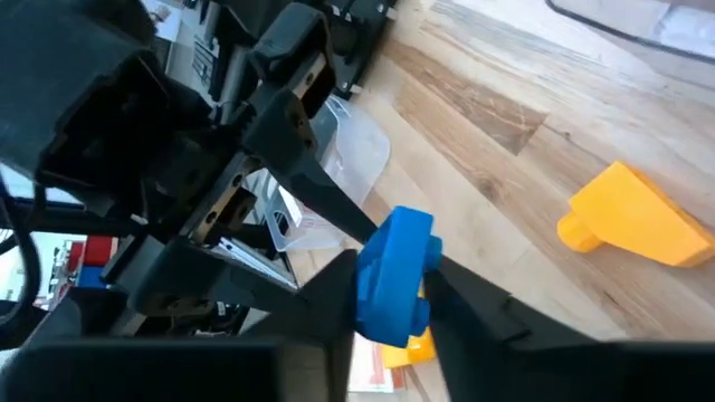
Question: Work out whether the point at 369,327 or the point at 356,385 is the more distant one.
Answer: the point at 356,385

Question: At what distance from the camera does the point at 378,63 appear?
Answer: 19.3 inches

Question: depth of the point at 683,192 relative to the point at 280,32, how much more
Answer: 2.3 inches

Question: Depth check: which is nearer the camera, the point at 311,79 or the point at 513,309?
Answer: the point at 513,309

